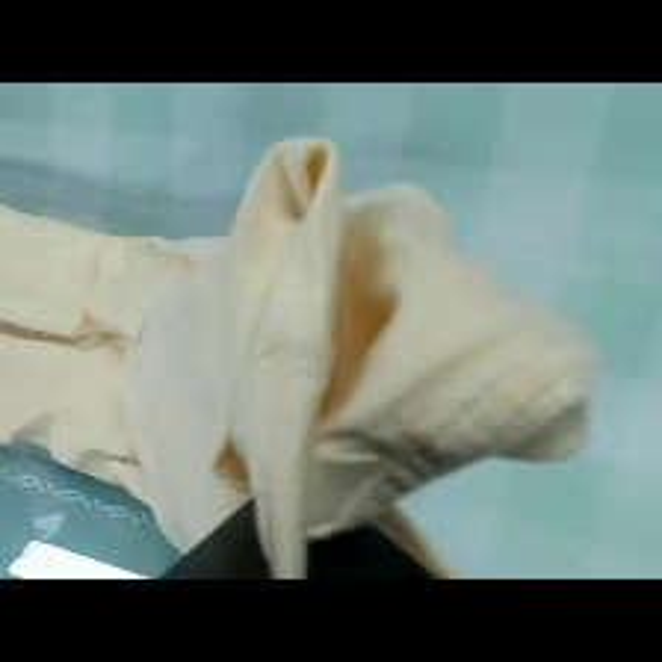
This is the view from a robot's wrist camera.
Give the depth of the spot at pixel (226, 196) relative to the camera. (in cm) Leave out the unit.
34

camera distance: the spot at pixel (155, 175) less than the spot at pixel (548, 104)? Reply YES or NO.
NO

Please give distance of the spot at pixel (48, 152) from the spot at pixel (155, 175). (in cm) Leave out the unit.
7

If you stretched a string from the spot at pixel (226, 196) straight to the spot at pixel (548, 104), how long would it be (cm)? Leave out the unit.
15

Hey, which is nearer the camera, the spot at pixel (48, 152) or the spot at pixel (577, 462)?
spot at pixel (577, 462)

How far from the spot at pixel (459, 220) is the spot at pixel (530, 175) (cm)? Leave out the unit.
3

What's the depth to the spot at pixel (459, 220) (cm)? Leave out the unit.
30

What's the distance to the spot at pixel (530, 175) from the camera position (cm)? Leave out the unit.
29

